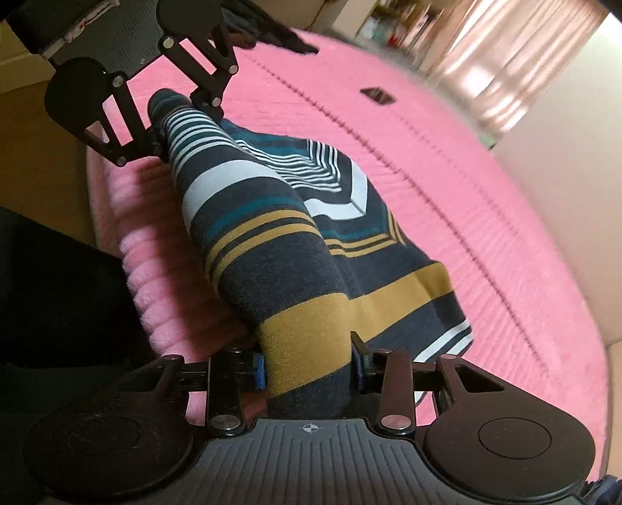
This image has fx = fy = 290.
### I need the actual distance from the spot at pixel (378,152) to the spot at pixel (207,234), not the on-screen one. [inches] Number only.
17.9

### Find any garment. Give the pixel, then the depth in inches. If something is missing from the image, reply 'NOT_FOUND'.
(271,248), 4.6 in

### Estimate the camera's range to the spot at pixel (303,57). [inches] Number only.
27.4

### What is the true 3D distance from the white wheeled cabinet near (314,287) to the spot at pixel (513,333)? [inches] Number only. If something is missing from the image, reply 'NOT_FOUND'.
NOT_FOUND

